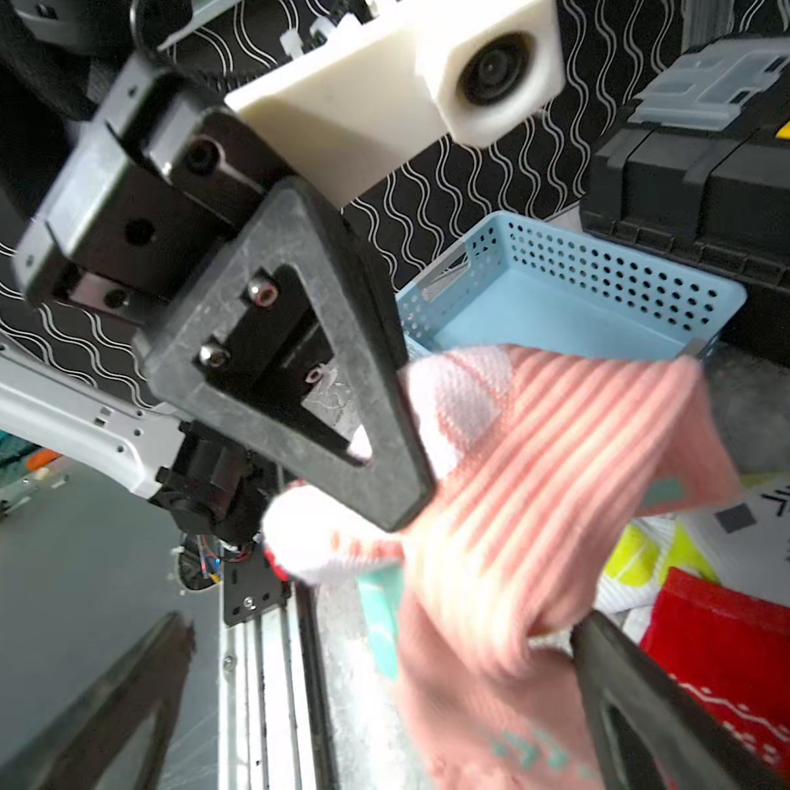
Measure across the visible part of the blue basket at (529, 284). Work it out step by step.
Real size ~ 32.4 cm
Edges: (412, 282), (743, 288)
Apparent size = sqrt((743 - 412)**2 + (288 - 282)**2) = 331 px
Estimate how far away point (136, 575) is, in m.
0.54
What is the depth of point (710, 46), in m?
0.43
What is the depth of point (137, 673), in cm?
7.7
